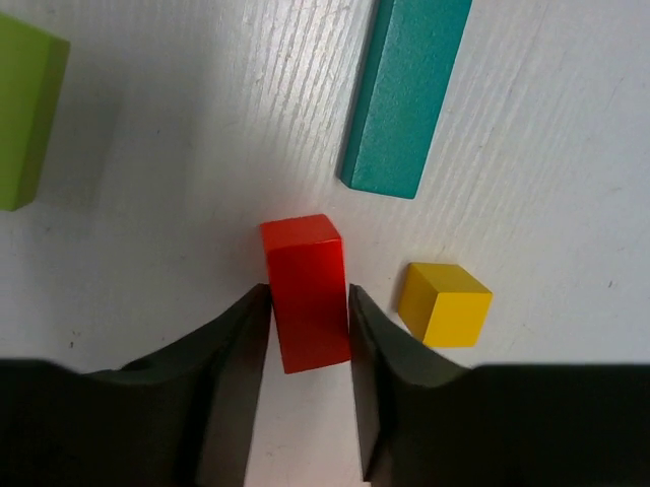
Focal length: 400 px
<question>If the photo were flipped upside down, which of the teal-blue block at <413, 40> or the red bar would end up nearer the top edge?</question>
<answer>the red bar</answer>
<question>Of the teal-blue block at <413, 40> or the green cube at <33, 55>, which one would someone be wrong to call the one on the left in this photo?</question>
<answer>the teal-blue block</answer>
<question>Mirror the photo across its vertical centre line. From the red bar, which way is the teal-blue block at <413, 40> now, left or right?</question>
<answer>left</answer>
<question>Drag the green cube at <33, 55> horizontally toward the nearest side edge of the frame. Which of its sides is at the back, left or right?</question>
<answer>right</answer>
